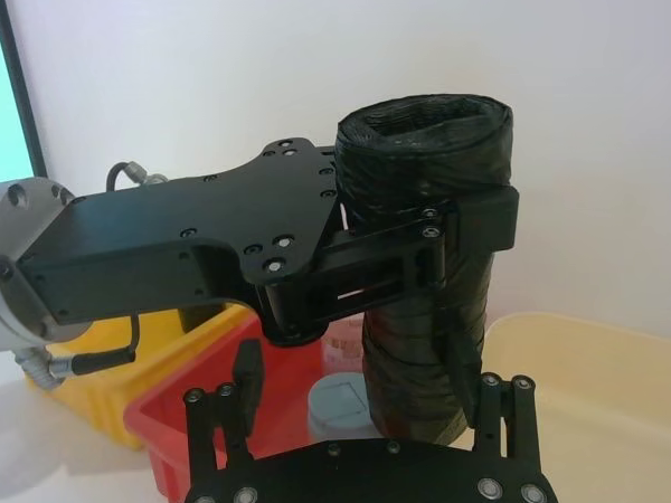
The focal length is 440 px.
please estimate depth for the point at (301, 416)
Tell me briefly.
The camera sees the point at (301, 416) at a depth of 35.7 centimetres.

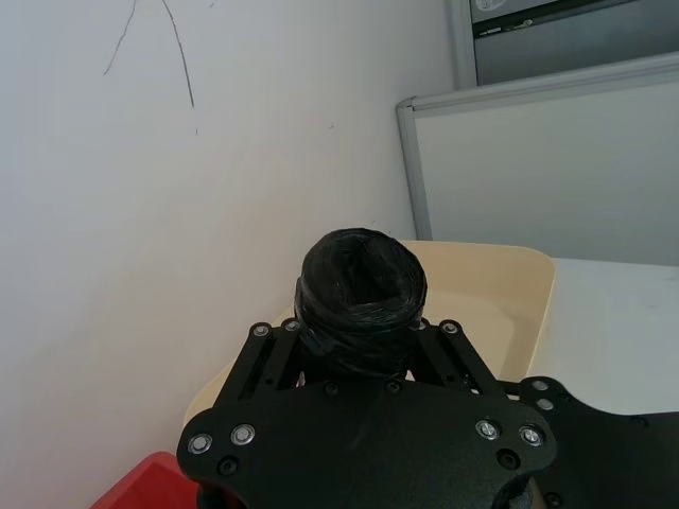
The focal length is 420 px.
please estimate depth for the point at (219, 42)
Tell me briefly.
The camera sees the point at (219, 42) at a depth of 40.3 centimetres.

